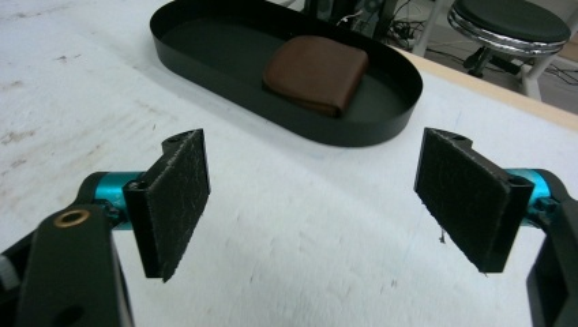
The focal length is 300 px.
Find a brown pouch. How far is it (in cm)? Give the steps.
Pixel: (315, 68)
Endpoints: (276, 51), (355, 89)
Size in the image = √((355 − 276)² + (89 − 51)²) = 88 px
Actual size ≈ 8.5 cm
Distance = focal length × actual size / size in the image = 300 × 8.5 / 88 = 29.0 cm
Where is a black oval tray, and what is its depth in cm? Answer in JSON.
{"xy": [220, 37], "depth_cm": 35.3}
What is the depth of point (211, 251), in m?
0.180
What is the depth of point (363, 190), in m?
0.222
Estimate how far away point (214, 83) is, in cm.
27.5
